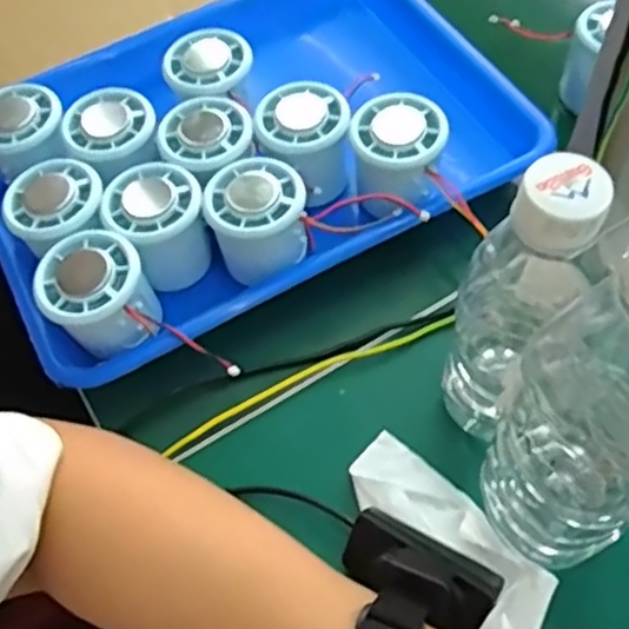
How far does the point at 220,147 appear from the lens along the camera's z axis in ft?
1.47

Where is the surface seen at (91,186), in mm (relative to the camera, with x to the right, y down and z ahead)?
(-127, -73, 438)

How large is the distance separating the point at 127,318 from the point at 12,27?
0.43m

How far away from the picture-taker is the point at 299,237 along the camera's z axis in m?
0.45

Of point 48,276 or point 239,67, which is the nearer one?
point 48,276

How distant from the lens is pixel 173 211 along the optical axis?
1.402ft

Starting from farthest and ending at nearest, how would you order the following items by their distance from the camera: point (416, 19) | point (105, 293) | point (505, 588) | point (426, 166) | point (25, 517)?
point (416, 19) → point (426, 166) → point (105, 293) → point (505, 588) → point (25, 517)

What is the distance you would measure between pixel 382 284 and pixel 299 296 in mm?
52

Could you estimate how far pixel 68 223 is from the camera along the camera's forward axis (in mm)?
425

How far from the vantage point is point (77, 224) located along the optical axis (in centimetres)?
42.5

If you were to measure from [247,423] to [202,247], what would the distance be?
112 millimetres

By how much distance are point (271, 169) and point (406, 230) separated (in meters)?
0.09

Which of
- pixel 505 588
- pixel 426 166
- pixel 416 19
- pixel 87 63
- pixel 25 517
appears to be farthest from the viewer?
pixel 416 19

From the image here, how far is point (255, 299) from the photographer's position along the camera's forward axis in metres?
0.43

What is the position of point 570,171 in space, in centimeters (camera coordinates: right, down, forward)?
(9.0, -5.0, 27.1)

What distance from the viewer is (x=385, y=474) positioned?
0.39 meters

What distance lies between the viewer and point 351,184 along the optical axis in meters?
0.46

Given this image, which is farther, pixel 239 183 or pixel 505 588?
pixel 239 183

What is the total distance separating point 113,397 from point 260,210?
0.422 ft

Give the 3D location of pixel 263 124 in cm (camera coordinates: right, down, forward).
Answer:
(-3.0, -11.3, 45.7)

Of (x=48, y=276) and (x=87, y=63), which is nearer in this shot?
(x=48, y=276)

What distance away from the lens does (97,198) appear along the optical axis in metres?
0.43

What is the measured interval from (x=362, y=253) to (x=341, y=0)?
10.11 inches
